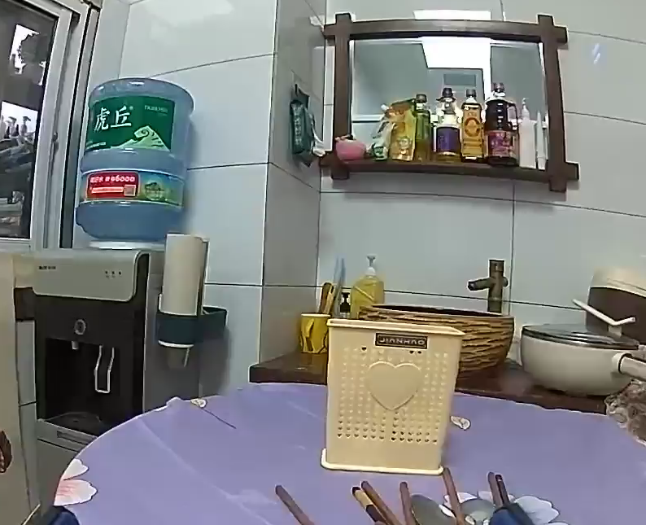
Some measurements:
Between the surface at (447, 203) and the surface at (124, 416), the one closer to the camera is the surface at (124, 416).
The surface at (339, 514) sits 0.39 m from the camera.
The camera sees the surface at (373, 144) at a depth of 1.47 m.
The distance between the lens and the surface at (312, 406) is 0.73 m.
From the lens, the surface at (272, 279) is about 1.26 m away.
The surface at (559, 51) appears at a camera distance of 1.40 m.
